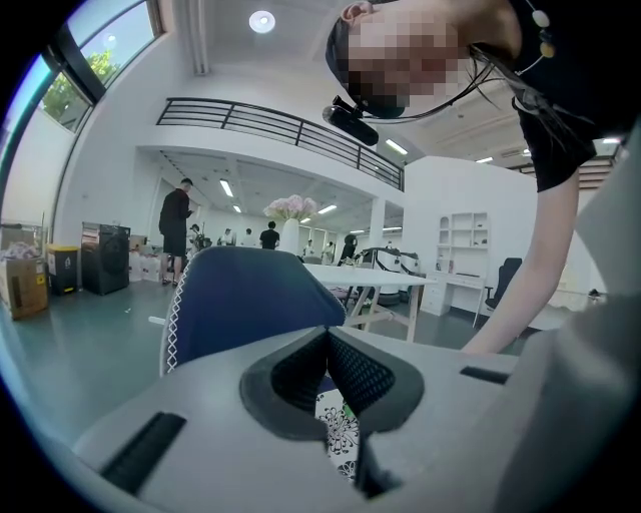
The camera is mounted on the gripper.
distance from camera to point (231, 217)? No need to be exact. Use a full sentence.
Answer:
From the viewpoint of this photo, point (231, 217) is 5.0 meters away.
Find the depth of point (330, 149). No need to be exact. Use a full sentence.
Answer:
Point (330, 149) is at a depth of 2.9 meters.
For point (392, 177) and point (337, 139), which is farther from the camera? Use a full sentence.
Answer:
Checking point (392, 177) against point (337, 139), the farther from the camera turns out to be point (392, 177).
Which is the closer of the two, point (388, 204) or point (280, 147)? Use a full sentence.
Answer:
Out of point (388, 204) and point (280, 147), closest to the camera is point (280, 147).
